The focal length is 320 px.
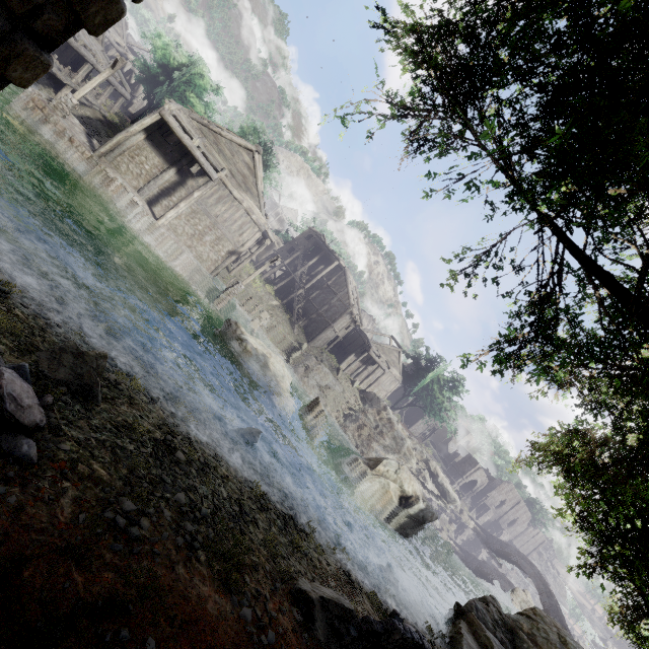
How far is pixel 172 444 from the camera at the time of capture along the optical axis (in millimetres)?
6953

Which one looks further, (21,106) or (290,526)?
(21,106)

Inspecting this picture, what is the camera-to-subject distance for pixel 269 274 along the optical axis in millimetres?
40219

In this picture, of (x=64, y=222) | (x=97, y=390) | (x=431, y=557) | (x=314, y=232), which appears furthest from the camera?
(x=314, y=232)

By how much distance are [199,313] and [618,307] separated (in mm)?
19507

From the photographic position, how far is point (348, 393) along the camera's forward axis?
39812 mm

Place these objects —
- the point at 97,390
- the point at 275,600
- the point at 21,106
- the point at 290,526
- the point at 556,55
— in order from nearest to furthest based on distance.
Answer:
the point at 556,55, the point at 275,600, the point at 97,390, the point at 290,526, the point at 21,106

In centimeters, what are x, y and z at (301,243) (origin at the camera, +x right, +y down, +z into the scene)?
(-289, -1020, 4106)

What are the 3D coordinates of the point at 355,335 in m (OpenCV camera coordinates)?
(4.61, 1.59, 48.38)

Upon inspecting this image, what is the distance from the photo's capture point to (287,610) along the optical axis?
212 inches

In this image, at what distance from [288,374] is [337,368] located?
64.7 feet

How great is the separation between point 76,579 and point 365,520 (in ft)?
59.9

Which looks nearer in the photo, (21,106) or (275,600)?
(275,600)

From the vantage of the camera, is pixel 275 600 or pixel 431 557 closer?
pixel 275 600

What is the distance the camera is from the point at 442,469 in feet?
205

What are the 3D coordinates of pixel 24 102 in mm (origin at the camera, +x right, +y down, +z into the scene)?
(-15569, -11512, 16859)

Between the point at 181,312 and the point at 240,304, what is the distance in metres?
11.7

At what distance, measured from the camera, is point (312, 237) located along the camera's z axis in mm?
40875

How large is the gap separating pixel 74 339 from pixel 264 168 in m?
37.7

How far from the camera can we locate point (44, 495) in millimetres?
3551

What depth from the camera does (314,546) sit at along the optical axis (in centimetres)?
909

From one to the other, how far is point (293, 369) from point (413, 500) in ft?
46.3

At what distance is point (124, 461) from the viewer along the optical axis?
5.18 m
